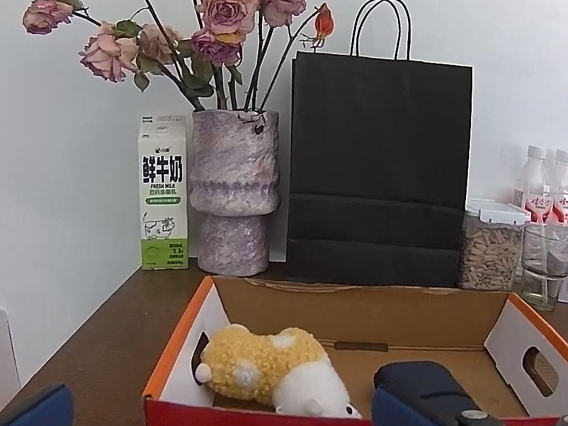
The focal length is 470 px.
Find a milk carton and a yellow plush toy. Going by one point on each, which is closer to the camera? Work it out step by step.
Milk carton: pixel (162, 135), depth ≈ 67.2 cm
Yellow plush toy: pixel (284, 371), depth ≈ 35.5 cm
Depths: 35.5 < 67.2
Answer: yellow plush toy
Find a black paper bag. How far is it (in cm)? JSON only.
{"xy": [379, 132], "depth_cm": 60.6}
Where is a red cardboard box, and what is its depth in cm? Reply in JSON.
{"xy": [502, 351], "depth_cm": 42.2}
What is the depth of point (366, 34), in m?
0.640
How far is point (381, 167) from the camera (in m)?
0.617
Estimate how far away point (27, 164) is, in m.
0.821
